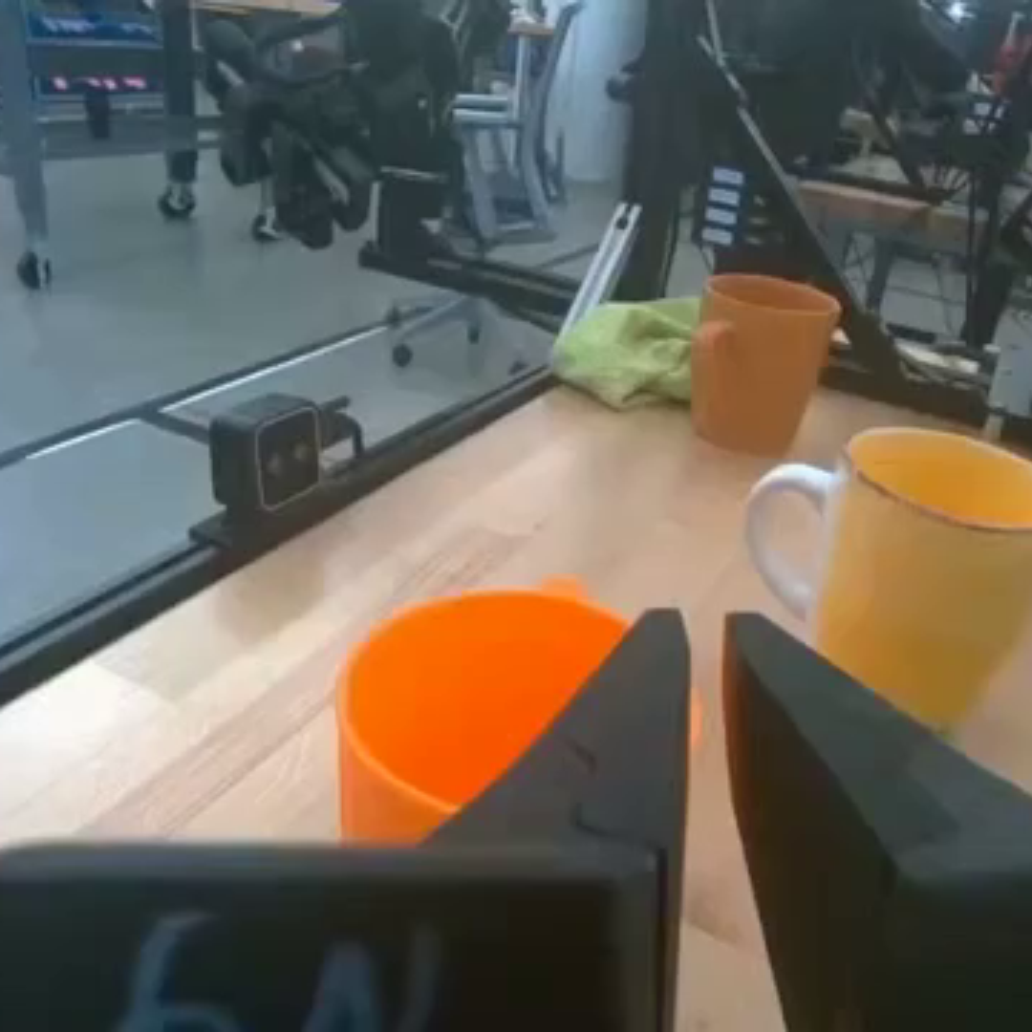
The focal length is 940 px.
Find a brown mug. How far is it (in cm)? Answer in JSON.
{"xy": [766, 316], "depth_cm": 56.4}
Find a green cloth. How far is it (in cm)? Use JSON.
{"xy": [620, 354], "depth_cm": 66.3}
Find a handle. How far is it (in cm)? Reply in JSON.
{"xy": [792, 586], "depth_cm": 39.2}
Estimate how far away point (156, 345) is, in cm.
289.5
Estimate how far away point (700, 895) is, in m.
0.28
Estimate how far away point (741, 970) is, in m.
0.08
